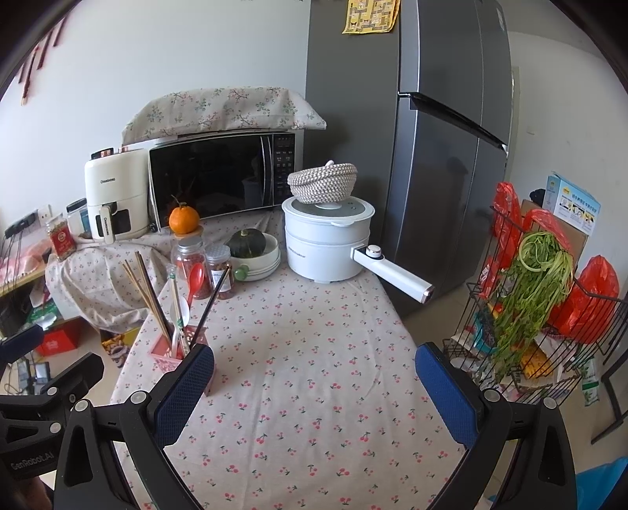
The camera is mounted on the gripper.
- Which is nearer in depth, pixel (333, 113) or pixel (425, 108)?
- pixel (425, 108)
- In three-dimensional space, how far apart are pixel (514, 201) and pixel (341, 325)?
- 44.3cm
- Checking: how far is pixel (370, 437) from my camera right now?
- 29.3cm
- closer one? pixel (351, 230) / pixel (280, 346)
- pixel (280, 346)
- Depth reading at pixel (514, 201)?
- 32.7cm
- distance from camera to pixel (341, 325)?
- 50.3cm
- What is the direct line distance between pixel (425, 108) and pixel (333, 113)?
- 37.3cm
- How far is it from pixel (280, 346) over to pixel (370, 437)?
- 23.8cm
